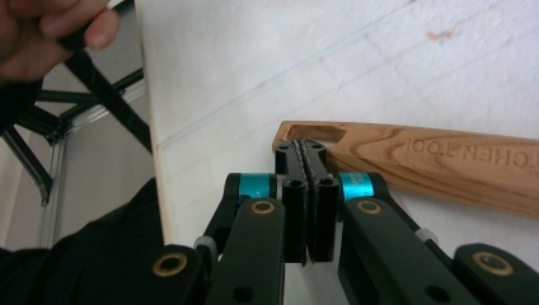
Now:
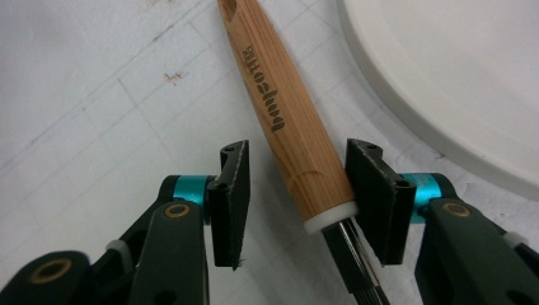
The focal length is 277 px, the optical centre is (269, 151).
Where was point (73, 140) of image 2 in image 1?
[306, 87]
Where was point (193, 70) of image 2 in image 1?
[469, 30]
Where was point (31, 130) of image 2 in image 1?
[259, 74]
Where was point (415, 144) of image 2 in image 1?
out of view
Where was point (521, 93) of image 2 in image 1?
out of view
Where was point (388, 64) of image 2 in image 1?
out of view
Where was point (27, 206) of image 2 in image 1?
[249, 143]
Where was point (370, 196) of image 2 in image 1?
on the gripper
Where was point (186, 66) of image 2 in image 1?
[457, 26]
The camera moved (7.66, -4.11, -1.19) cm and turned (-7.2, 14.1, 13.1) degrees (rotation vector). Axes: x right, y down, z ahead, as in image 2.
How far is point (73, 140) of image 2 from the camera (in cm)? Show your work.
In image 1: (306, 87)
Lens distortion: small
Corrected for the turn = (306, 87) rotated by (7.2, -14.1, -13.1) degrees = (218, 50)
Parallax in x = 218 - 73 = 145 px
Pixels from centre = 218 - 269 = -51 px
Depth = (focal length * move right - pixels from centre * move ahead) / parallax = (277 * 7.66 - (-51) * (-1.19)) / 145 = (2121.82 - 60.69) / 145 = 2061.13 / 145 = 14.2 cm
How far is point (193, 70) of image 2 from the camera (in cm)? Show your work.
In image 1: (469, 30)
Lens distortion: small
Corrected for the turn = (469, 30) rotated by (7.2, -14.1, -13.1) degrees = (357, -29)
Parallax in x = 357 - 193 = 164 px
Pixels from centre = 357 - 269 = 88 px
Depth = (focal length * move right - pixels from centre * move ahead) / parallax = (277 * 7.66 - 88 * (-1.19)) / 164 = (2121.82 - (-104.72)) / 164 = 2226.54 / 164 = 13.6 cm
